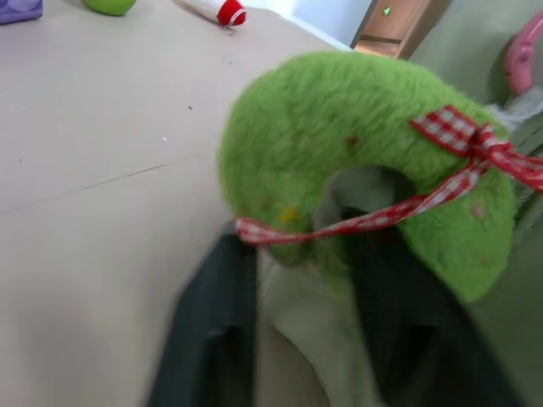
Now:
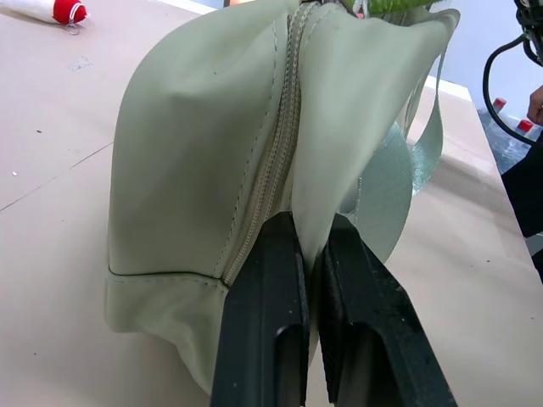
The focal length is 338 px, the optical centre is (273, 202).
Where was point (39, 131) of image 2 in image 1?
[190, 108]
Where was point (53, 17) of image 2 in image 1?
[217, 16]
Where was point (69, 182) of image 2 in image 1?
[211, 162]
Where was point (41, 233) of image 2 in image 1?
[181, 202]
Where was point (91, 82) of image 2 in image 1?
[239, 78]
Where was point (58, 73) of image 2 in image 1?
[213, 63]
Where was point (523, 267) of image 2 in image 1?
out of view
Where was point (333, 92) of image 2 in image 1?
out of view
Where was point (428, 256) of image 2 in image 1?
out of view
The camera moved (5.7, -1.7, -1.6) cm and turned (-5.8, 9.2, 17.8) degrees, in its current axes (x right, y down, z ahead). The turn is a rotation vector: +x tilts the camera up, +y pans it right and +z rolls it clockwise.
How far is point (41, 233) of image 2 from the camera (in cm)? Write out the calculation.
Match in image 1: (181, 202)
Lens distortion: small
With the camera's turn undone = (181, 202) rotated by (5.8, -9.2, -17.8) degrees = (120, 206)
Disparity in x = 120 - 41 = 79 px
Pixels from centre = 120 - 273 = -153 px
Depth = (focal length × move right - pixels from centre × move ahead) / disparity = (338 × 5.7 - (-153) × (-1.6)) / 79 = (1926.6 - 244.8) / 79 = 1681.8 / 79 = 21.3 cm
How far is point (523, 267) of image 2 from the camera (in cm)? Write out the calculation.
Match in image 1: out of view, so can't triangulate
Depth by eye ≈ 29.1 cm
